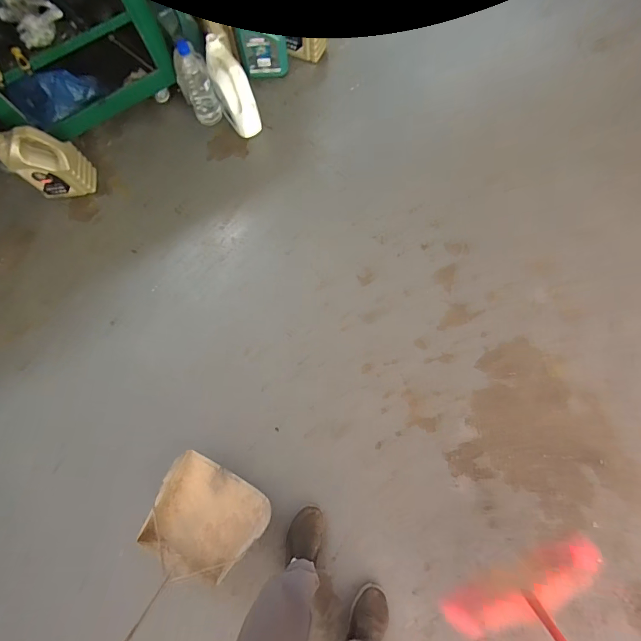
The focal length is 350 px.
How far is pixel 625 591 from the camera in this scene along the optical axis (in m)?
1.055

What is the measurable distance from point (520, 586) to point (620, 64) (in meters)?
2.020

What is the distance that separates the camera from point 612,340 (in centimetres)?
128.6

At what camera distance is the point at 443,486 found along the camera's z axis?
1120 mm

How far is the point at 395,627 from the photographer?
1.034 metres

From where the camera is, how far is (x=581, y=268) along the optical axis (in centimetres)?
137.4

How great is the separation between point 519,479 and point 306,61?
1.814 metres

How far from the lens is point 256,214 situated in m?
1.333

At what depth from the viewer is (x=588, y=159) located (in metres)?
1.441

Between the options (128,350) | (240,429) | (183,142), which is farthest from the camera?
(183,142)

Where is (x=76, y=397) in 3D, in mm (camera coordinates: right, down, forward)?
(-919, 288, 1324)

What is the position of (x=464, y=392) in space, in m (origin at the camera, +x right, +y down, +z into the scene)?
(0.491, 0.246, 1.197)

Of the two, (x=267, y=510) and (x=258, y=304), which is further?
(x=258, y=304)

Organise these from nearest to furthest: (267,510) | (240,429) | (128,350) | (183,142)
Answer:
(267,510)
(240,429)
(128,350)
(183,142)

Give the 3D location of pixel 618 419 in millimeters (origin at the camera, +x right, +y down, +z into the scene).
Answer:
(1046, 349, 1235)

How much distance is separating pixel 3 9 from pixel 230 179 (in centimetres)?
80.5

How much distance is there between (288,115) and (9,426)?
163.2cm

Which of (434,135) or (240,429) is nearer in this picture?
(240,429)

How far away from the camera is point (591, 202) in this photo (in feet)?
4.480

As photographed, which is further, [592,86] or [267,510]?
[592,86]

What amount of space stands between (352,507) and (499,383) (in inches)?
25.20

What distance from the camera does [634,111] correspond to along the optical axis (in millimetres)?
1496

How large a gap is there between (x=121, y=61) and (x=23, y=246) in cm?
79.2
